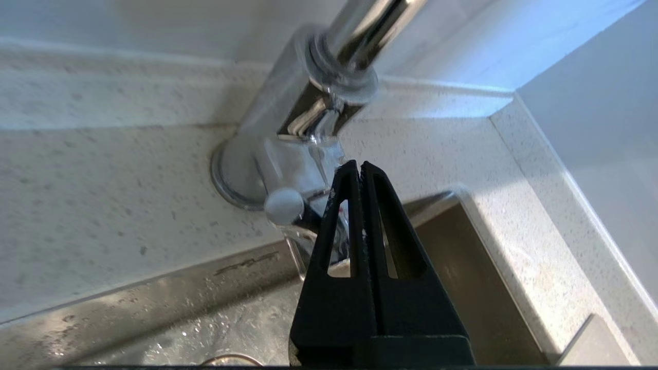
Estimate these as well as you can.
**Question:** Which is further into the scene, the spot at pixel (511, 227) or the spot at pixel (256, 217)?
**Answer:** spot at pixel (511, 227)

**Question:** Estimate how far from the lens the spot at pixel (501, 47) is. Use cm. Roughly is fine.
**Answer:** 34

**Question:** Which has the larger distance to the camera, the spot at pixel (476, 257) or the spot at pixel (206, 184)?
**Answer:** spot at pixel (476, 257)

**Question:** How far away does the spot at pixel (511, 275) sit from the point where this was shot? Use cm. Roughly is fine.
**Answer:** 36

